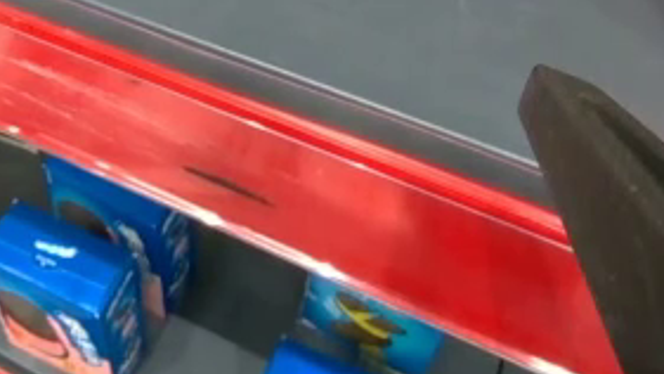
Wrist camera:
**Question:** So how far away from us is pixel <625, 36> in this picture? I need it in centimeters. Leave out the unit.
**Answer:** 22.4

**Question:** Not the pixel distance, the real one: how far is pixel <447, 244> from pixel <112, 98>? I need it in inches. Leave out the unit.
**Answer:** 3.8

